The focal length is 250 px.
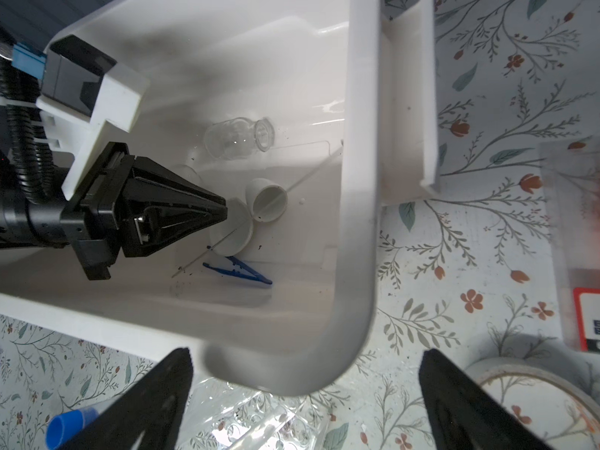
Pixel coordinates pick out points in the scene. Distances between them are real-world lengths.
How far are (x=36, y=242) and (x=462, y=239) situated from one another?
1.121 feet

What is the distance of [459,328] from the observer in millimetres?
210

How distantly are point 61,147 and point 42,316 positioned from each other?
0.338 feet

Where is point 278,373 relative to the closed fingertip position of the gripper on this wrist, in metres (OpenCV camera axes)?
(-0.009, 0.001, -0.005)

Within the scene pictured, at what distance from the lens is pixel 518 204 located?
20.8 cm

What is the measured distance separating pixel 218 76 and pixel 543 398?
0.374m

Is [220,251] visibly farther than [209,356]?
Yes

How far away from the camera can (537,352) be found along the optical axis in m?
0.187

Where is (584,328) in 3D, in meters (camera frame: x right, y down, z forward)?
(0.191, 0.065, 0.166)

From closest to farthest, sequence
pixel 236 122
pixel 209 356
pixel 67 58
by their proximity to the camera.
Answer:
pixel 209 356
pixel 67 58
pixel 236 122

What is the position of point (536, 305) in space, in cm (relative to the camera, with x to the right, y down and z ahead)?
(18.3, 5.8, 19.1)

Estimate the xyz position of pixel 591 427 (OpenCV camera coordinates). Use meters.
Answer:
(0.194, 0.126, 0.166)

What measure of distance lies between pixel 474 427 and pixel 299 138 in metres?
0.287

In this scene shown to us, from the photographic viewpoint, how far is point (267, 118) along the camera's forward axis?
0.309 metres

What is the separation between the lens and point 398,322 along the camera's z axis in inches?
9.03

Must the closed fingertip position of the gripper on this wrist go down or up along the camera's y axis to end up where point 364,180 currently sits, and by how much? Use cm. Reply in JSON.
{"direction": "up", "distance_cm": 6.3}

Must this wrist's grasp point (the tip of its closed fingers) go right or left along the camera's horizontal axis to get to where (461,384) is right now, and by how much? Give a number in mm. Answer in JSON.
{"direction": "right", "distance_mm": 46}

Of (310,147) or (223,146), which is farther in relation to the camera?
(223,146)

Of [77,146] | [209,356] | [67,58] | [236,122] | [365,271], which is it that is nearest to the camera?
[365,271]

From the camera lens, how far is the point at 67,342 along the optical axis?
42.7 cm

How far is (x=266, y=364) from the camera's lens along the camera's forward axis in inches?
3.66

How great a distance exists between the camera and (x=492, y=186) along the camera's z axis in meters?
0.218

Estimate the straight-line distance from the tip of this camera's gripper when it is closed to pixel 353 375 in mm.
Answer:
171

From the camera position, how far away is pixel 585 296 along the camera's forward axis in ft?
0.553

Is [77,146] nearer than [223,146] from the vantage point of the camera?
Yes

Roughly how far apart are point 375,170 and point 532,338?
20.6 cm

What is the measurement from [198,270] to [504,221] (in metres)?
0.339
